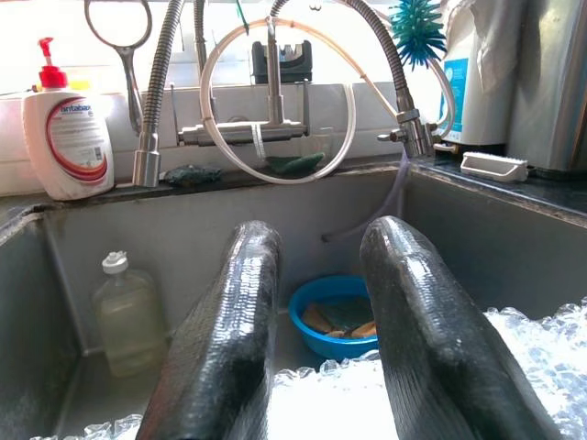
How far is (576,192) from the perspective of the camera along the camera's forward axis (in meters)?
0.392

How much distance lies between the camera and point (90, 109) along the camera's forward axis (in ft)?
1.535

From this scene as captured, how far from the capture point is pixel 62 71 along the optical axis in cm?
44.9

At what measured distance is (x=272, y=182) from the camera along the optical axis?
0.526m

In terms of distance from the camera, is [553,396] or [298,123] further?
[298,123]

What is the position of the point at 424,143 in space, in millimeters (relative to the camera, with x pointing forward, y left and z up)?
(414, -145, 88)

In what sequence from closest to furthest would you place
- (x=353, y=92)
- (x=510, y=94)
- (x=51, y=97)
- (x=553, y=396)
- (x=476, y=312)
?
1. (x=476, y=312)
2. (x=553, y=396)
3. (x=51, y=97)
4. (x=510, y=94)
5. (x=353, y=92)

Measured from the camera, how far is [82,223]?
0.477 meters

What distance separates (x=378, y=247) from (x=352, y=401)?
0.059 m

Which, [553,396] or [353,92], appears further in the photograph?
[353,92]

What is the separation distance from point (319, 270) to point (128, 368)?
1.018ft

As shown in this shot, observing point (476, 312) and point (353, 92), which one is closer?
point (476, 312)

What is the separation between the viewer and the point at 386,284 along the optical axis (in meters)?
0.080

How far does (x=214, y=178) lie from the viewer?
0.524 m

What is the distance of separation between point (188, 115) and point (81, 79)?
0.156m

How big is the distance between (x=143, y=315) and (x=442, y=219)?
426 millimetres

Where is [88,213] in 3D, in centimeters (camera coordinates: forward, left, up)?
(47.7, 27.1, 1.1)

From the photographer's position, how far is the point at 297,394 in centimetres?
11.9

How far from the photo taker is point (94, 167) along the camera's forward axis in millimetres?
477

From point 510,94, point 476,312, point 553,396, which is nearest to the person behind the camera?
point 476,312

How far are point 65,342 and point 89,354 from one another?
5.3cm

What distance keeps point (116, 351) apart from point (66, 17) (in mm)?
462

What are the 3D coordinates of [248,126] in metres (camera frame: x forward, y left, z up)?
(0.521, 0.068, 0.135)
